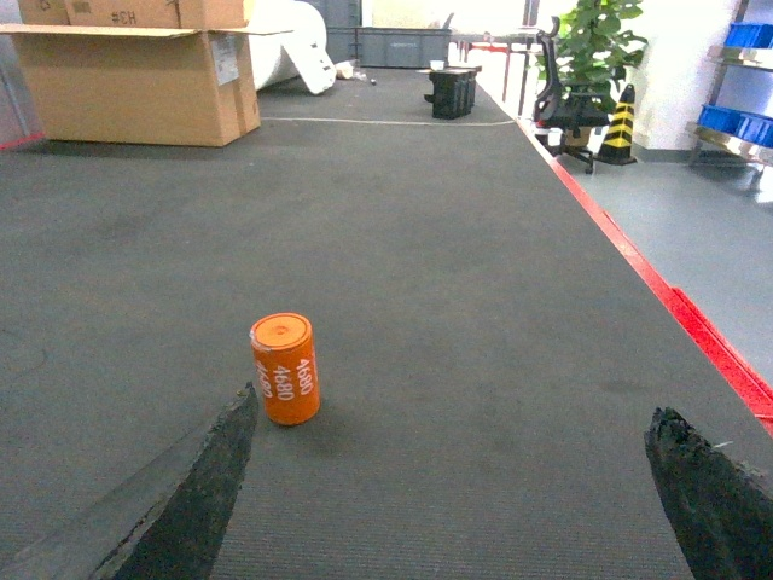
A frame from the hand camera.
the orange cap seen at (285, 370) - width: 4.4 centimeters.
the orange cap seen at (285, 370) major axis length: 9.1 centimeters.
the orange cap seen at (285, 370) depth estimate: 35.7 centimeters.
